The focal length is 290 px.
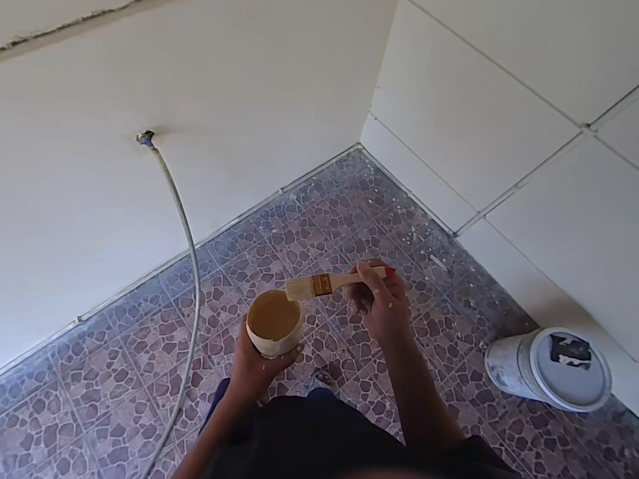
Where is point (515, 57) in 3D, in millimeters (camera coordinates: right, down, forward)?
(780, -721, 1154)

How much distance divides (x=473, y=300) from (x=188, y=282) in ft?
5.22

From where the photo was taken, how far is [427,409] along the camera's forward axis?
1.414 feet

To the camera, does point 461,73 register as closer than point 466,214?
Yes

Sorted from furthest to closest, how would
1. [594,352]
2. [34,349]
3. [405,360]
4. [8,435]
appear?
1. [34,349]
2. [8,435]
3. [594,352]
4. [405,360]

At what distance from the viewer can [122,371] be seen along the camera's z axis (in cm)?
143.0

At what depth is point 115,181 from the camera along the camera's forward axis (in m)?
1.40

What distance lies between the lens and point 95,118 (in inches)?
49.86

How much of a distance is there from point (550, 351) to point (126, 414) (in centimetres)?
190.7

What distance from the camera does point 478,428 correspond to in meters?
1.40

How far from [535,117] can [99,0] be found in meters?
1.45

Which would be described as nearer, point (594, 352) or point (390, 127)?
point (594, 352)

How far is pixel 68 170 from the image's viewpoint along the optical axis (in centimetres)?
127.5

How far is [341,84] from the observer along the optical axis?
61.75 inches

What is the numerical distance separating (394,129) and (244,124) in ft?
2.81

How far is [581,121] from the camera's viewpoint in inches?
38.00

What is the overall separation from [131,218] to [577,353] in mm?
2105

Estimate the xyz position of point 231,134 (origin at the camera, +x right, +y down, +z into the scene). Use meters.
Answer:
(-0.469, -0.560, 1.550)

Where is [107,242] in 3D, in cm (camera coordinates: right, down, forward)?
(-105.5, 1.7, 145.3)

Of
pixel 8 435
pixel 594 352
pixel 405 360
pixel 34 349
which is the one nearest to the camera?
pixel 405 360

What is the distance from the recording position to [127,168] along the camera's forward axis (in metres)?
1.40

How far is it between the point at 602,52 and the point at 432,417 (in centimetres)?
118.8

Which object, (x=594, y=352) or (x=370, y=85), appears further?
(x=370, y=85)
